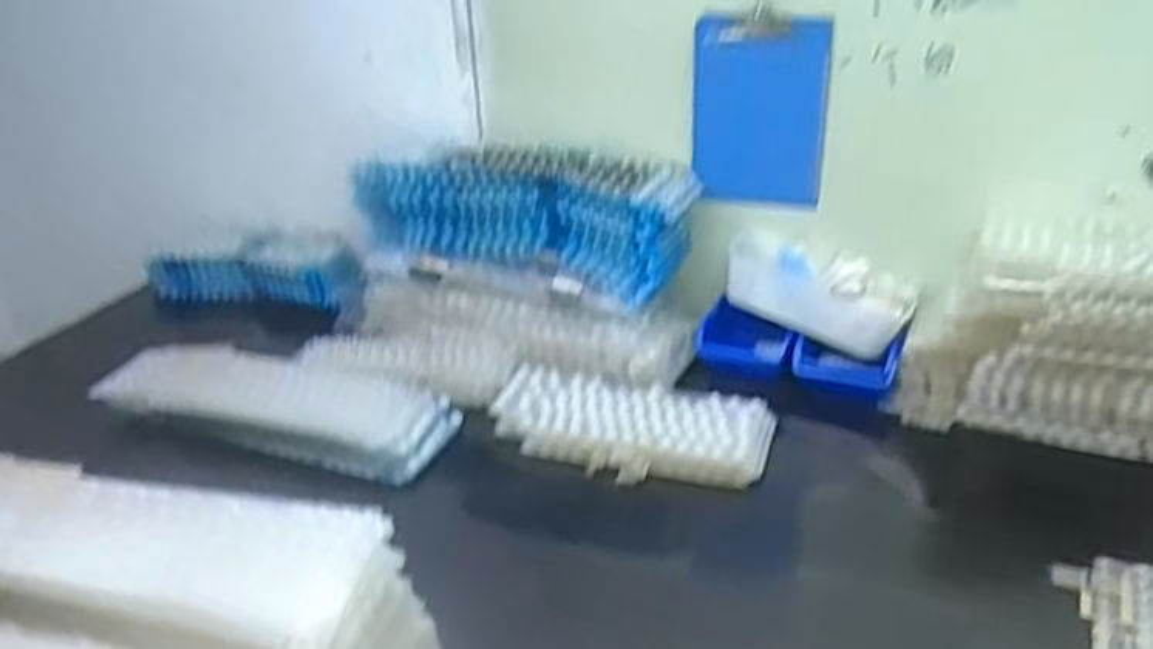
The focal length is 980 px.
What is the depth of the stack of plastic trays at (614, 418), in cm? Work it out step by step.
Edges: (488, 408), (770, 452)
Actual size ≈ 33.5 cm
Size in the image = √((770 - 488)² + (452 - 408)²) = 285 px
Depth = focal length × actual size / size in the image = 980 × 33.5 / 285 = 115.2 cm
